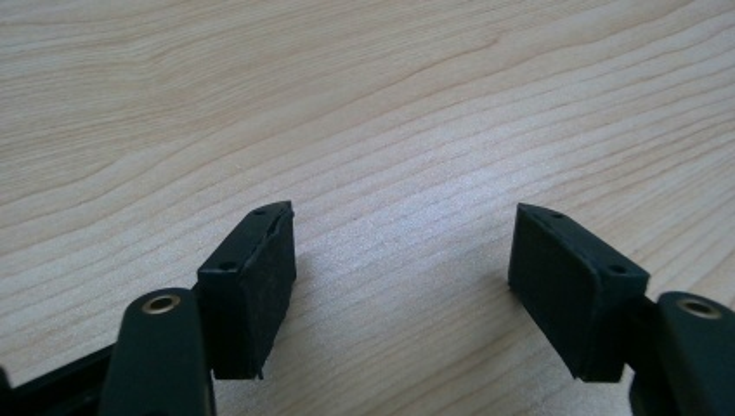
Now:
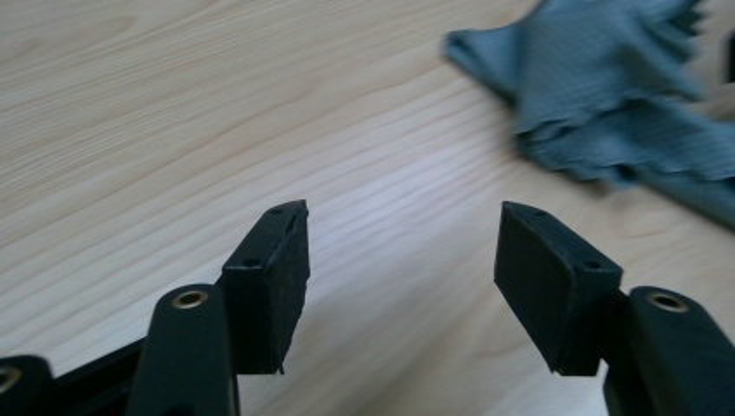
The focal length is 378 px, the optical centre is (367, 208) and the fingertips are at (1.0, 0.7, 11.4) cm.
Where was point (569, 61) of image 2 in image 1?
out of view
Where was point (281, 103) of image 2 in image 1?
[452, 52]
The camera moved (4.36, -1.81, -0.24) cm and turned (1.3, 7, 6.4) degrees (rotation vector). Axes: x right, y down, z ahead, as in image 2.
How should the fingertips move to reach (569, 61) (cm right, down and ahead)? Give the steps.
Same point in image 1: out of view, so can't triangulate
Estimated depth ≈ 15.4 cm
Right of the camera = (x - centre x) · depth / focal length = (569 - 367) · 15.4 / 378 = 8.2 cm
Down from the camera = (y - centre y) · depth / focal length = (61 - 208) · 15.4 / 378 = -6.0 cm
From the fingertips = (right, down, depth) - fingertips = (8.2, -6.0, 15.4) - (1.0, 0.7, 11.4) = (7.2, -6.7, 4.0) cm
Between the fingers? no
